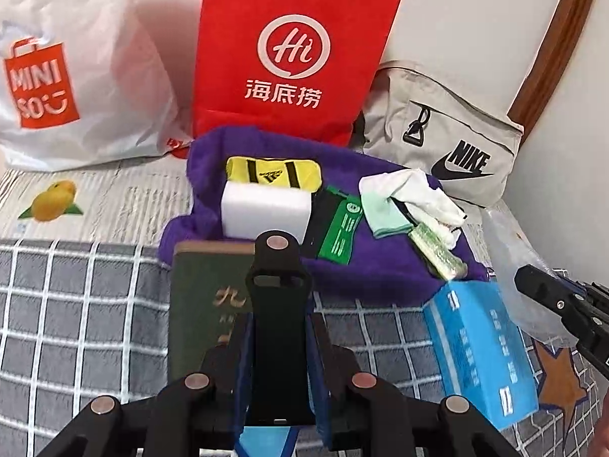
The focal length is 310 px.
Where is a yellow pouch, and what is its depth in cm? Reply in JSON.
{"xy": [273, 171], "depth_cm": 35.6}
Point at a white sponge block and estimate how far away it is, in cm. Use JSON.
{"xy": [266, 208], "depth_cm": 27.6}
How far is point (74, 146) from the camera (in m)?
0.28
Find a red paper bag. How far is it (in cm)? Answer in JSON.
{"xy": [293, 55], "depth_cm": 31.9}
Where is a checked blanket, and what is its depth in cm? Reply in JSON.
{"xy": [31, 322], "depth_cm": 19.8}
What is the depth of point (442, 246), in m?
0.31
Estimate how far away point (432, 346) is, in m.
0.28
